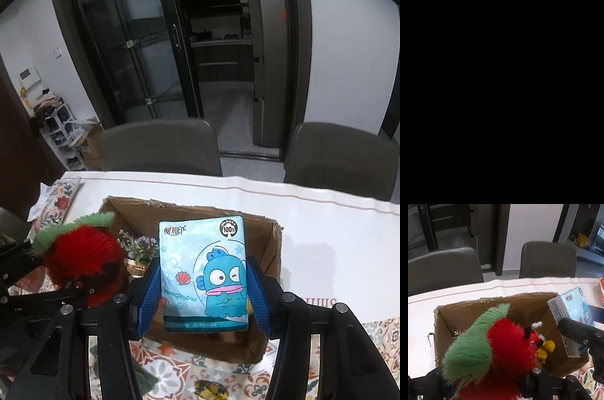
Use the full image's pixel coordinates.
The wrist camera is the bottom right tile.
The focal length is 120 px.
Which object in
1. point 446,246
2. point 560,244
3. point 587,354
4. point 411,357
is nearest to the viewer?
point 587,354

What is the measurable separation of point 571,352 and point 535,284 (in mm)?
368

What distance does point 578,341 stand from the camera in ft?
0.301

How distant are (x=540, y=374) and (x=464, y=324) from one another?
0.184 m

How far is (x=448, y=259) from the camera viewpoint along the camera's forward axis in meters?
0.359

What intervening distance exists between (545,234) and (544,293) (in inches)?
51.22

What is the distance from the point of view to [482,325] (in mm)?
86

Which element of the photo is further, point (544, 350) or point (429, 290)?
point (429, 290)

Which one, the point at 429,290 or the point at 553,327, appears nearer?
the point at 553,327

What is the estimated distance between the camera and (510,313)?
0.777ft

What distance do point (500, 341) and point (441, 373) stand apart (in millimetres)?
48

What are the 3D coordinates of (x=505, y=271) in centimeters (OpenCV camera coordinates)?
(-0.2, -39.5, 152.2)

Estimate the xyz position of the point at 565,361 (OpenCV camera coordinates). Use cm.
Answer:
(13.4, 12.0, 21.6)

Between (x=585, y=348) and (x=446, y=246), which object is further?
(x=446, y=246)

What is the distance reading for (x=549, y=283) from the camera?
1.574 feet

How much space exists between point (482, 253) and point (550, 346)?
1512 mm

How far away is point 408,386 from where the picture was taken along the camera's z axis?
0.139ft

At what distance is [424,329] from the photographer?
0.288 meters

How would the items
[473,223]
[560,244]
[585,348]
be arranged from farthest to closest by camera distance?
[473,223], [560,244], [585,348]

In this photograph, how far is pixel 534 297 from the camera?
22.0 cm

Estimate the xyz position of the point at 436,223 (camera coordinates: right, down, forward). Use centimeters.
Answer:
(-151.1, -192.0, 206.8)

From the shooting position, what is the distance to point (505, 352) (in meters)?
0.070

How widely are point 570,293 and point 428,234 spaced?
1.293m
